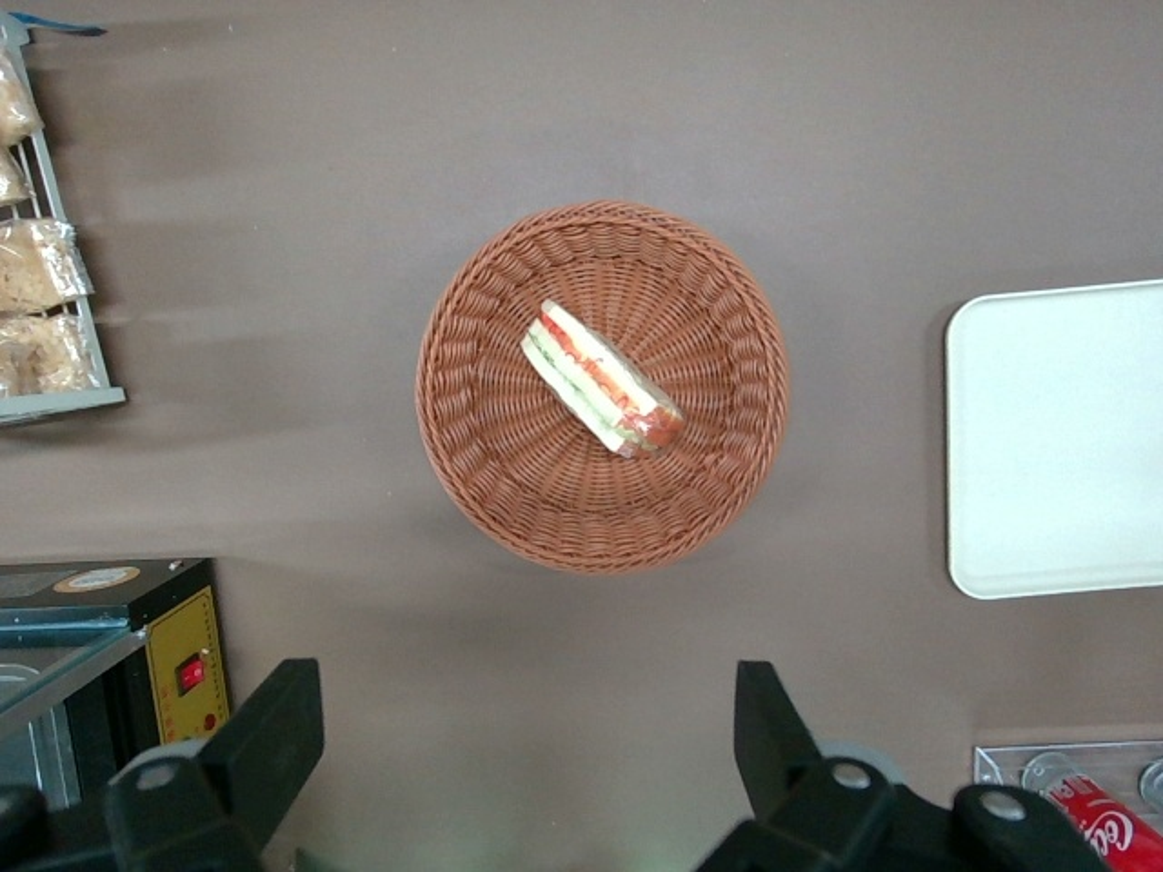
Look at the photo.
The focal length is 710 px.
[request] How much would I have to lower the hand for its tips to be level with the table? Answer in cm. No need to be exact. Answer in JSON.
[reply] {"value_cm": 46}
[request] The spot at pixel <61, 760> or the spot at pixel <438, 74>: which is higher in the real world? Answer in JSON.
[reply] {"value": "spot at pixel <61, 760>"}
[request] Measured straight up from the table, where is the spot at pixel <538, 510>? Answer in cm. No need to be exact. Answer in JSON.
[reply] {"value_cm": 2}
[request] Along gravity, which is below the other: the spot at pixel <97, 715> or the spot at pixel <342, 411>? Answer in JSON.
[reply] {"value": "spot at pixel <342, 411>"}
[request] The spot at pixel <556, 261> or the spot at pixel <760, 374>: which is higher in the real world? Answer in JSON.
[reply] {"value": "spot at pixel <760, 374>"}
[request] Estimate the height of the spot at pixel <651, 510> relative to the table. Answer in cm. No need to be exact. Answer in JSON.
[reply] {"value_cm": 2}
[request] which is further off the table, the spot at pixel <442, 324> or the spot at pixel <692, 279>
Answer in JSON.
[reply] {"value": "spot at pixel <442, 324>"}
